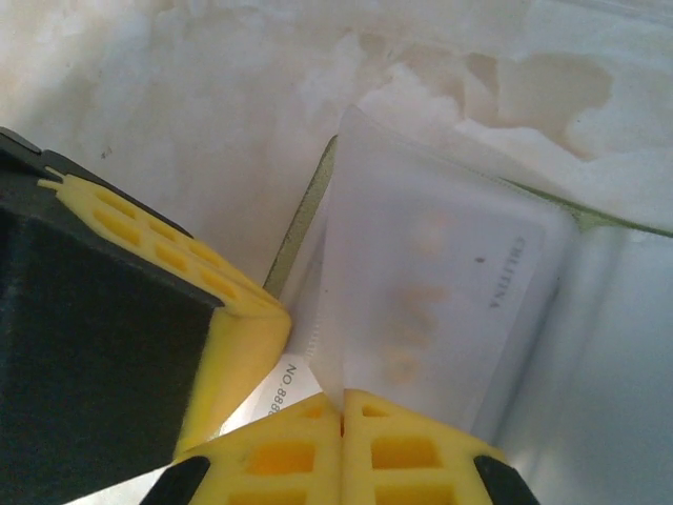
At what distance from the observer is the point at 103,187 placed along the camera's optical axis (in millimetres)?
99

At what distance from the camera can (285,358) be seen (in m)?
0.125

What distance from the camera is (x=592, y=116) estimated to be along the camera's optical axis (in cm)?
10.9

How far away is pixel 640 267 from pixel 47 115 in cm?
22.7

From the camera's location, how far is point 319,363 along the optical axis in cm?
12.1

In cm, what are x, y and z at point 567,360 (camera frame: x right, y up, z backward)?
(5.7, -2.5, -10.1)

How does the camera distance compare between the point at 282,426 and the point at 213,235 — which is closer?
the point at 282,426

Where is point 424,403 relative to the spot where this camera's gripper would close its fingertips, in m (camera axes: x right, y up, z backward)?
(0.022, -0.003, -0.015)

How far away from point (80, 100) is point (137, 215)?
11.3 cm

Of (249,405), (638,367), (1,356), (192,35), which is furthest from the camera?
(192,35)

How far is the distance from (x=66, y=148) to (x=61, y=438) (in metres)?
0.145

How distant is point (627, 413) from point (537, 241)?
45mm

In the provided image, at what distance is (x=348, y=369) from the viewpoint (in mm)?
117

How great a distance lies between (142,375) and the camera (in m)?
0.073

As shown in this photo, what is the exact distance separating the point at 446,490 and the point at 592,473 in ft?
0.199

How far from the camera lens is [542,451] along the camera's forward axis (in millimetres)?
99

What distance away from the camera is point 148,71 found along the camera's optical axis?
16.5 centimetres

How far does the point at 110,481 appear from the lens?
0.078m

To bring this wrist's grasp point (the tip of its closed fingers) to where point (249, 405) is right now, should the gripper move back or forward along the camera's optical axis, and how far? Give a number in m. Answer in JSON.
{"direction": "forward", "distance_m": 0.032}

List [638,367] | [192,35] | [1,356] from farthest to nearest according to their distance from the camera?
[192,35], [638,367], [1,356]

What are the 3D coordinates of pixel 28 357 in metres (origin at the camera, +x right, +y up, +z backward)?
(-0.047, -0.015, -0.063)

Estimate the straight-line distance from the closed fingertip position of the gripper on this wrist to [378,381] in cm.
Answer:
2.2

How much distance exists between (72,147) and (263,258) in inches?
4.18

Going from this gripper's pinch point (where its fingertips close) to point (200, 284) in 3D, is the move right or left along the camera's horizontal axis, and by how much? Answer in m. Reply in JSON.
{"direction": "left", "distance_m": 0.028}

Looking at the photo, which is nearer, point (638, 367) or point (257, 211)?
point (638, 367)

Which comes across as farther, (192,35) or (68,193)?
(192,35)

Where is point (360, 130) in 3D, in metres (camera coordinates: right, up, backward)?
(0.007, 0.040, -0.130)
